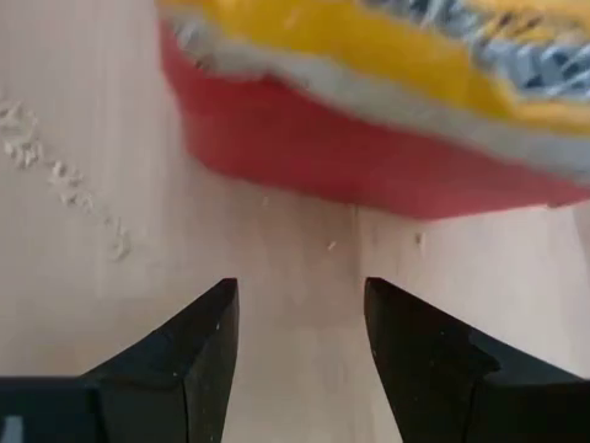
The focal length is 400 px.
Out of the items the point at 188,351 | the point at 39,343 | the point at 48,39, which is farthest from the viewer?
the point at 48,39

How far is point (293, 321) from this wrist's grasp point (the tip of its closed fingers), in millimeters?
28

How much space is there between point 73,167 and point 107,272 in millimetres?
35

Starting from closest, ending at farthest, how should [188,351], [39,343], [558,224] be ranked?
[188,351] < [39,343] < [558,224]

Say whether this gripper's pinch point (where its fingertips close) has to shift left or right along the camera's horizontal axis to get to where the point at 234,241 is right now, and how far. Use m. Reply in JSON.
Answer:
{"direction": "left", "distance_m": 0.024}

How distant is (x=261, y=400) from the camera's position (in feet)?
0.406

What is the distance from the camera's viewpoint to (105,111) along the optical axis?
129 mm

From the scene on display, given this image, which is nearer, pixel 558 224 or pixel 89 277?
pixel 89 277

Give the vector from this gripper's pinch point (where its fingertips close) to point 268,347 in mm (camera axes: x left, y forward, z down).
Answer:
(12, 19, 22)

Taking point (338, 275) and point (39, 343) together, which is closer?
point (39, 343)

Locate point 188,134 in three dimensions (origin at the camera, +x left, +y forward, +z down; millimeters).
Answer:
(33, 120, -26)

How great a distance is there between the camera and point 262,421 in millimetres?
122

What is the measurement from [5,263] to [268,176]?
8.3 cm

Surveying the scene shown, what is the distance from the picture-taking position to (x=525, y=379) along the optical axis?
0.192 feet

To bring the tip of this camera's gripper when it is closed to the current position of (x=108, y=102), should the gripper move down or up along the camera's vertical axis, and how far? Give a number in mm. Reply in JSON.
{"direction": "up", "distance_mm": 59}

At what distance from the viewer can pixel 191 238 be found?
0.421 ft

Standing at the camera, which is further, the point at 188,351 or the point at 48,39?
the point at 48,39

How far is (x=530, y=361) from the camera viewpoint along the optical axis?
2.56 inches

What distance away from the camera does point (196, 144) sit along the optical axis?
12.1cm

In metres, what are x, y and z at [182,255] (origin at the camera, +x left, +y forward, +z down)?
(0.036, 0.126, 0.011)

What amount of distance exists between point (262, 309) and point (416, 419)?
2.45 inches

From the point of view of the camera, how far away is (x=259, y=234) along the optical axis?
13.6cm

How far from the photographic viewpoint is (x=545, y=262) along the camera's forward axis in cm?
17.3

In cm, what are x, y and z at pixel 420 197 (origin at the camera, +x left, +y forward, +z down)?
(-3.9, 12.7, -0.7)

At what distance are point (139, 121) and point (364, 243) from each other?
9.0cm

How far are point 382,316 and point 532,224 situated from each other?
0.118 m

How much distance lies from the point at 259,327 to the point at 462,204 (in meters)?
0.074
